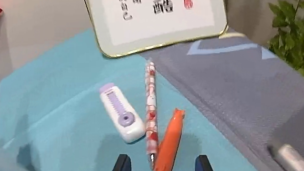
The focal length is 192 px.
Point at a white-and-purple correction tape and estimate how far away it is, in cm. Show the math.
Location: (121, 112)
Edges: (111, 120), (131, 105)
Apparent size = sqrt((131 - 111)^2 + (120 - 105)^2) = 25 px
True size ≈ 2.4 cm
Distance = focal length * true size / apparent size = 192 * 2.4 / 25 = 18.4 cm
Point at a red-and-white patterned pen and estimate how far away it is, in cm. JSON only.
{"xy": [151, 108], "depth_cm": 18.5}
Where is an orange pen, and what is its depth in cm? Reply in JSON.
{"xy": [169, 149], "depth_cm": 15.5}
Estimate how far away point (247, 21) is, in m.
0.758
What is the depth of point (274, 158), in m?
0.147
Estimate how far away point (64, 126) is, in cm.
19.3
